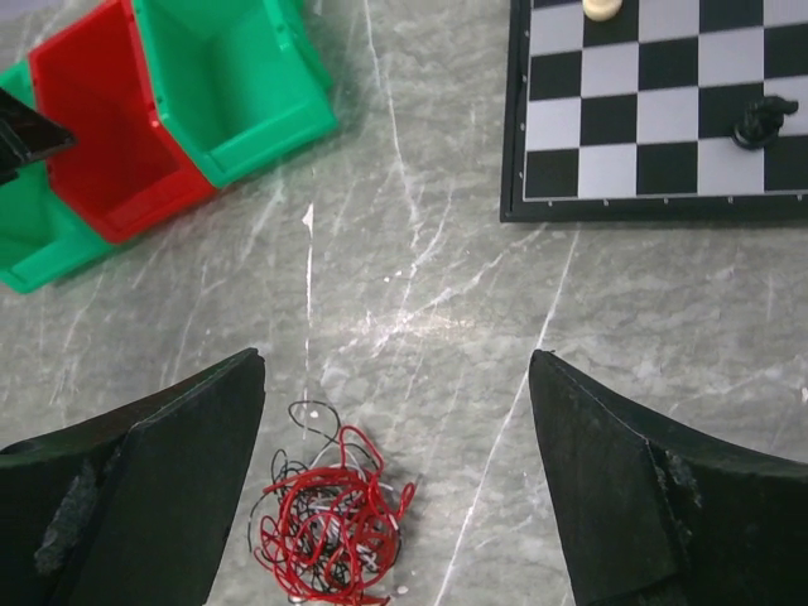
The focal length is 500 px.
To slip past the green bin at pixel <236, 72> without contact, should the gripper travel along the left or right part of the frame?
right

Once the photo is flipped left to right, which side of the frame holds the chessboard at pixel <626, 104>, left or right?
left

